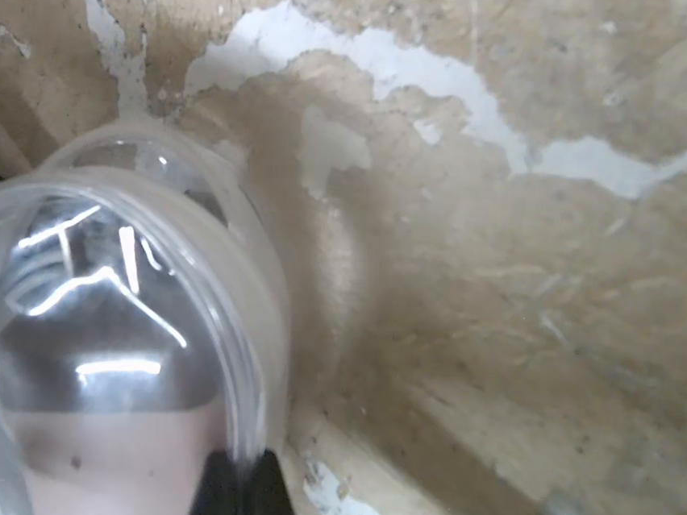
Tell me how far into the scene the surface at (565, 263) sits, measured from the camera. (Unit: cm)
9.9 centimetres.

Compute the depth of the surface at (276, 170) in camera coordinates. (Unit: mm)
111 millimetres.

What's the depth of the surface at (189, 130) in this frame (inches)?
4.5 inches.

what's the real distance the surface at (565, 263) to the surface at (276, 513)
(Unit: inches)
2.3 inches.

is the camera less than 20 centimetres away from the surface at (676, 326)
Yes.

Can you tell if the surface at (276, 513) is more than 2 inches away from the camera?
Yes.

